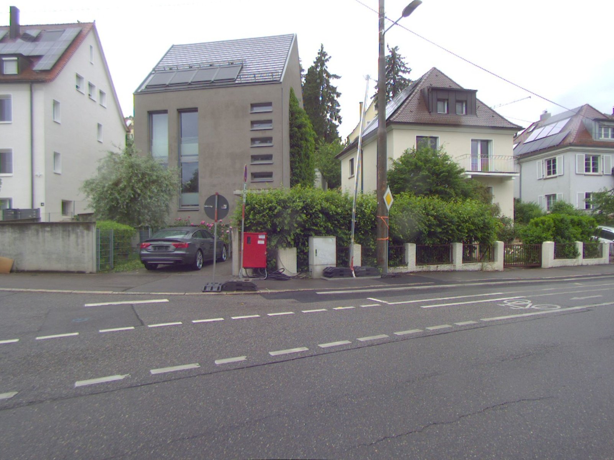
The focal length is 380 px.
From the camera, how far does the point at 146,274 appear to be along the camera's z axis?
34.6ft

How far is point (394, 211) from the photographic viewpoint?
13.1 metres

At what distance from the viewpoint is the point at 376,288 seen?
982 cm

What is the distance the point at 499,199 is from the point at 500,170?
2.14m

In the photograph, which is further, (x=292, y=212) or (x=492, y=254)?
(x=492, y=254)

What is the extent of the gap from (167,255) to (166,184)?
15.3ft

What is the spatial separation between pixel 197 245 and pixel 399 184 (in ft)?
35.0

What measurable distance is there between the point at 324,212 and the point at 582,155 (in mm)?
34225

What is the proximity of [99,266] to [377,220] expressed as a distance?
9.15 m

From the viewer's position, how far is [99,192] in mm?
14406

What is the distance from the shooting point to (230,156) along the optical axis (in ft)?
61.0

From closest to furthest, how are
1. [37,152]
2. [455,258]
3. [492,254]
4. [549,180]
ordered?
[455,258] → [492,254] → [37,152] → [549,180]

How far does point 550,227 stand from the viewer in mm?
18885

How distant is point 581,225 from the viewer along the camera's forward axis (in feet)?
64.9

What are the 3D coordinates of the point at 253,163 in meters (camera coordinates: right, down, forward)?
(-2.63, -3.13, 18.48)

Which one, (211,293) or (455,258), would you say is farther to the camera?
(455,258)

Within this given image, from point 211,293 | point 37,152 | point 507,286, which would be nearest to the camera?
point 211,293

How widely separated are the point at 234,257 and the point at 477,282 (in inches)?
287

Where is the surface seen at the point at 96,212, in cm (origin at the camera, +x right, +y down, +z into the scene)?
(-820, -64, 1436)

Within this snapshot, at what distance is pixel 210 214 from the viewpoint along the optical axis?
8.95 meters

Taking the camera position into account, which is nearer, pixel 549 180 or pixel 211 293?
pixel 211 293

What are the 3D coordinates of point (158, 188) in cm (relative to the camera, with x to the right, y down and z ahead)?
(-589, -158, 1476)

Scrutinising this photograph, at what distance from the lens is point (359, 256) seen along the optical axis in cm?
1280
